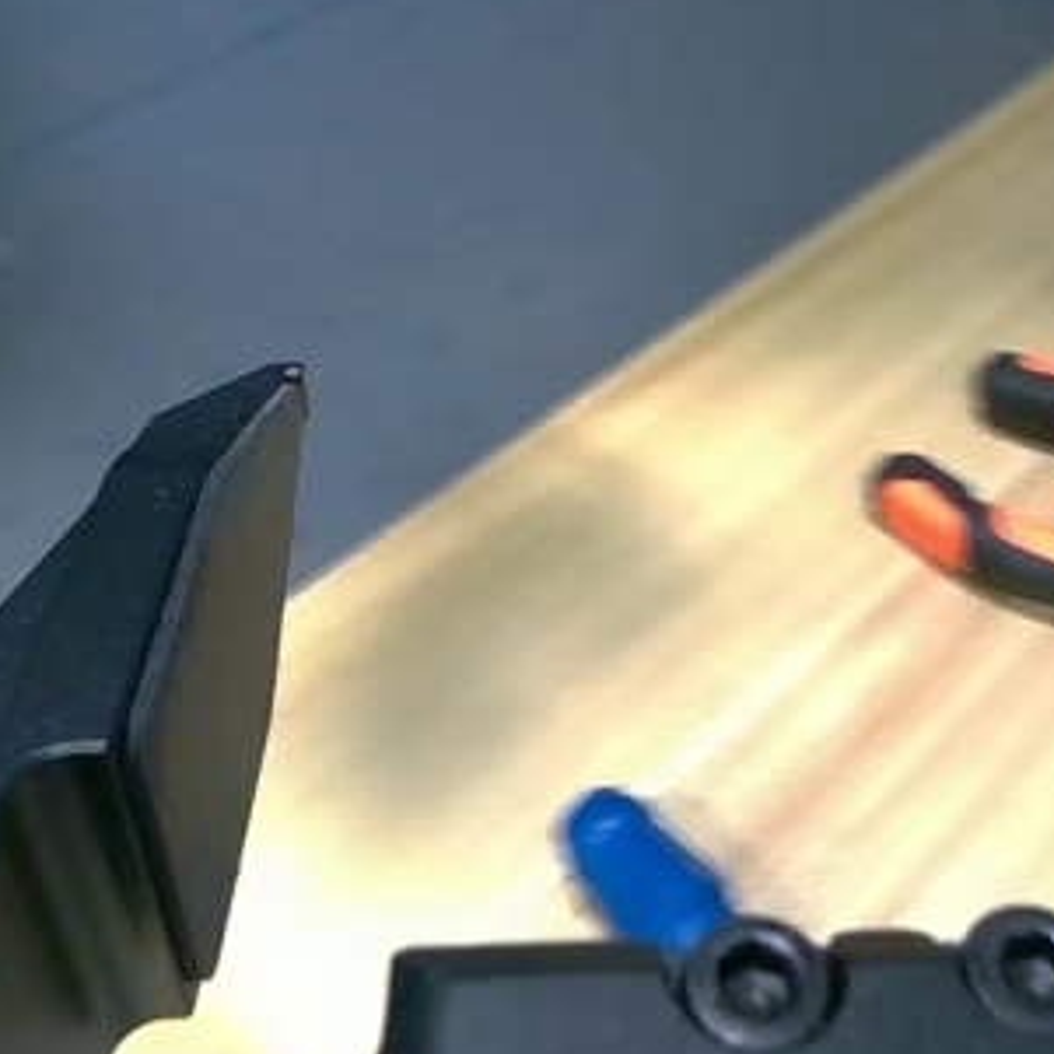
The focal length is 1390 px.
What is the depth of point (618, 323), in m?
0.365
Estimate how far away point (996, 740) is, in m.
0.283
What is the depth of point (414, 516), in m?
0.347
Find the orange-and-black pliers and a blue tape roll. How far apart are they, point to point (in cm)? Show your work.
Orange-and-black pliers: at (1020, 562), depth: about 30.1 cm
Blue tape roll: at (646, 880), depth: about 24.8 cm
Gap across the image: about 9.5 cm
Depth gap = 30.1 - 24.8 = 5.3 cm
Straight-line distance = sqrt(gap across the image^2 + depth gap^2) = sqrt(9.5^2 + 5.3^2) = 10.9 cm
